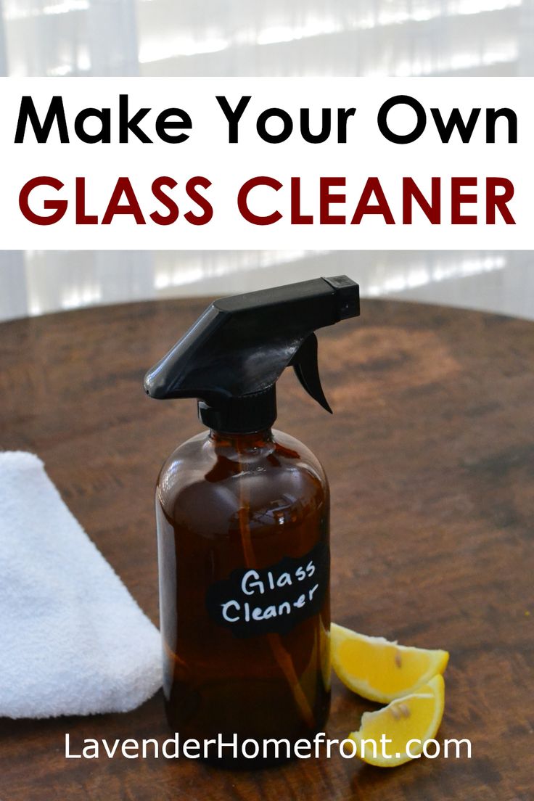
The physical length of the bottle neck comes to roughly 3 cm.
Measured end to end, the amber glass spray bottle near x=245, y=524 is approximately 24 cm.
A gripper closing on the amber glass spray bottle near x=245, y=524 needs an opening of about 8 cm.
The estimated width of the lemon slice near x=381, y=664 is 3 cm.
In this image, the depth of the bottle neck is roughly 77 cm.
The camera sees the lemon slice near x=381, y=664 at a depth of 85 cm.
